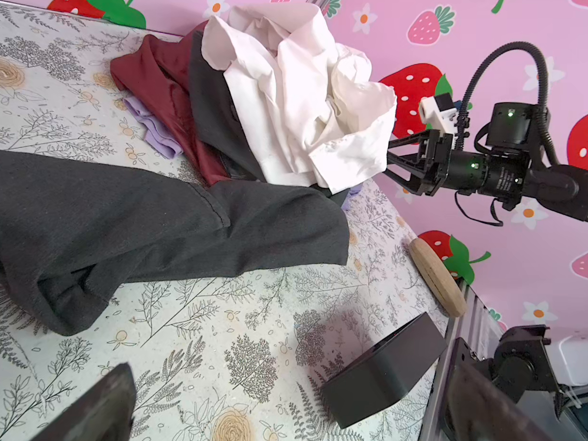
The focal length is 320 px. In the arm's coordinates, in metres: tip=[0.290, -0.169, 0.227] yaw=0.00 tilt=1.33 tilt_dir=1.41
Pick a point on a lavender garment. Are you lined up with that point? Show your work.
Lavender garment: at (159, 137)
Where the gripper would land if it went straight down: below the picture
Gap right in the picture ≈ -0.069 m
Gap up in the picture ≈ 0.312 m
Picture right, in the arm's axes = (cos(yaw), sin(yaw)) = (cos(0.00), sin(0.00)) = (1.000, 0.000)
Picture up, in the arm's axes = (-sin(yaw), cos(yaw)) = (0.000, 1.000)
Move = gap right * picture right + gap up * picture up = -0.069 * (1.000, 0.000) + 0.312 * (0.000, 1.000) = (-0.069, 0.312) m
Target = tip + move = (0.290, -0.169) + (-0.069, 0.312) = (0.221, 0.143) m
Length of the move = sqrt((-0.069)^2 + 0.312^2) = 0.320 m
Lined up (within 0.02 m)? 0.320 >= 0.02, so no
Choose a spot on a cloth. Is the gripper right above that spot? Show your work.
Cloth: at (315, 115)
Where the gripper would land if it went straight down: below the picture
Gap right in the picture ≈ 0.079 m
Gap up in the picture ≈ 0.316 m
Picture right, in the arm's axes = (cos(yaw), sin(yaw)) = (cos(0.00), sin(0.00)) = (1.000, 0.000)
Picture up, in the arm's axes = (-sin(yaw), cos(yaw)) = (0.000, 1.000)
Move = gap right * picture right + gap up * picture up = 0.079 * (1.000, 0.000) + 0.316 * (0.000, 1.000) = (0.079, 0.316) m
Target = tip + move = (0.290, -0.169) + (0.079, 0.316) = (0.369, 0.147) m
Length of the move = sqrt(0.079^2 + 0.316^2) = 0.326 m
Lined up (within 0.02 m)? 0.326 >= 0.02, so no
